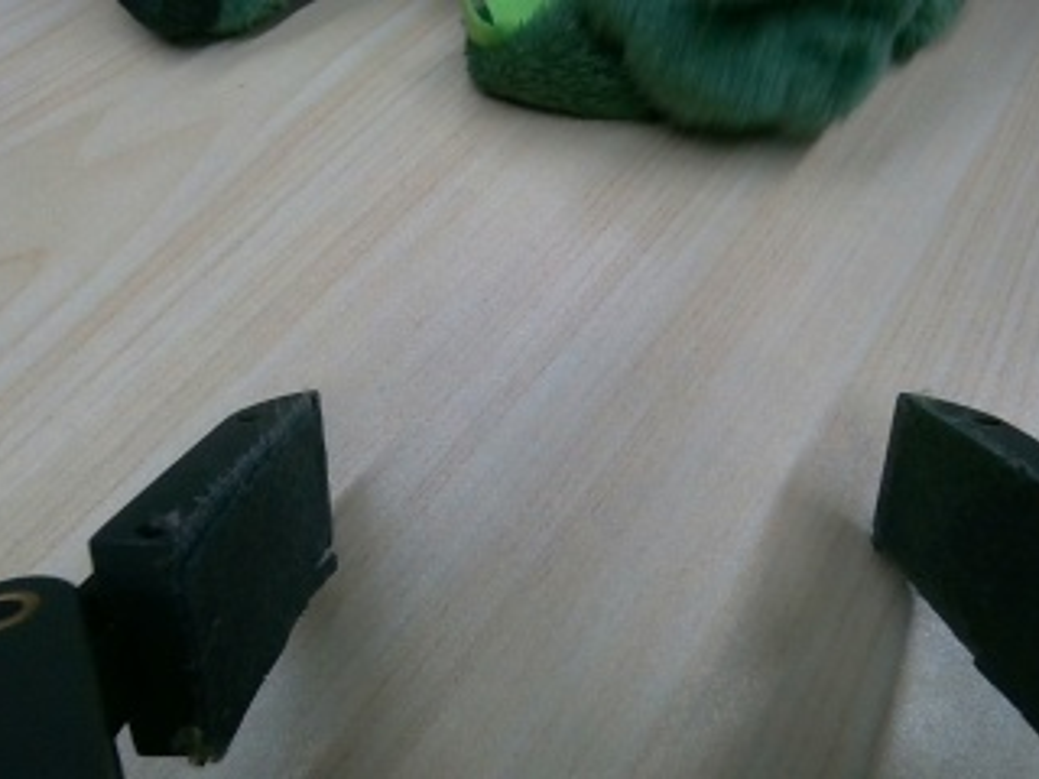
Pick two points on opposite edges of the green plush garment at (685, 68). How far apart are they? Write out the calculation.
Actual size ≈ 7.8 cm
Endpoints: (469, 68), (888, 68)
Apparent size = 888 - 469 = 419 px
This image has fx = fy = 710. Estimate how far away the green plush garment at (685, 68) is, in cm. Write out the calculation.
Depth = focal length * actual size / apparent size = 710 * 7.8 / 419 = 13.2 cm
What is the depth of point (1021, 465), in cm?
7.0
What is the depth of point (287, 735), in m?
0.092
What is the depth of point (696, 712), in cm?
9.3
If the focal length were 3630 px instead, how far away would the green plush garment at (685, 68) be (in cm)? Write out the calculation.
Depth = focal length * actual size / apparent size = 3630 * 7.8 / 419 = 67.6 cm
